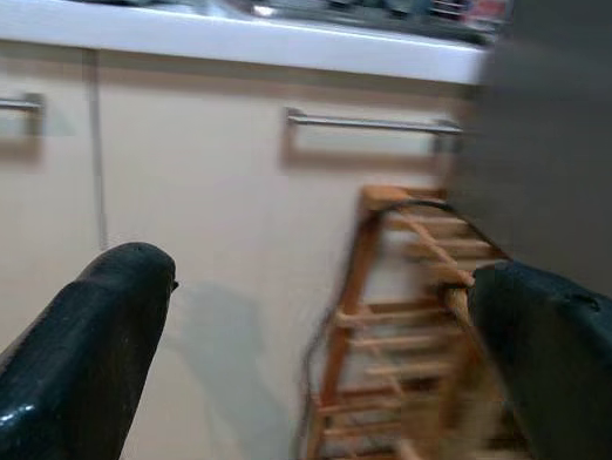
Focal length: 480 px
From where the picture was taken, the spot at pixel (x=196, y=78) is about 43.9 cm away.
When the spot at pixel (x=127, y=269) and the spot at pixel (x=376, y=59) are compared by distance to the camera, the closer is the spot at pixel (x=127, y=269).
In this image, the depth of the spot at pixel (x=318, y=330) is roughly 65.7 cm.
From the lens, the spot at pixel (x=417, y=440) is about 45.7 cm away.
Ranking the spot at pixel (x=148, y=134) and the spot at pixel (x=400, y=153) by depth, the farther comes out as the spot at pixel (x=400, y=153).
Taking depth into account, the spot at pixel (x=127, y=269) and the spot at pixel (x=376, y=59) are 43.4 cm apart.
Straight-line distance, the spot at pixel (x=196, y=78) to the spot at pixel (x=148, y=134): 7.2 cm.
